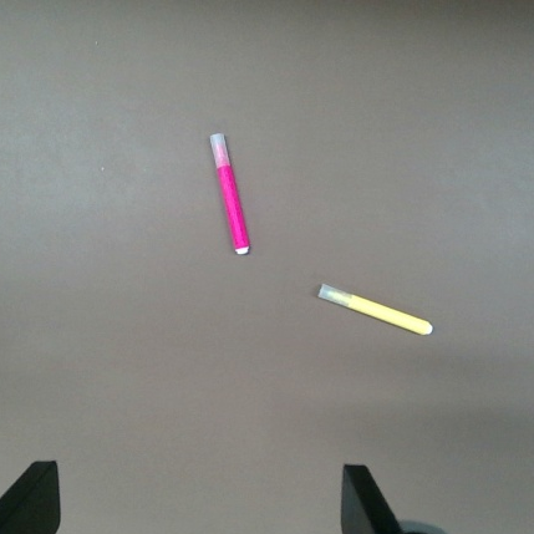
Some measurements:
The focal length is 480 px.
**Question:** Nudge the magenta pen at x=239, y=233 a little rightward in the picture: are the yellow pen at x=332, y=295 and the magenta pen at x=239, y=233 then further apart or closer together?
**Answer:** closer together

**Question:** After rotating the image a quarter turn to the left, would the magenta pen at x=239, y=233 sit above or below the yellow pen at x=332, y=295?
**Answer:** below

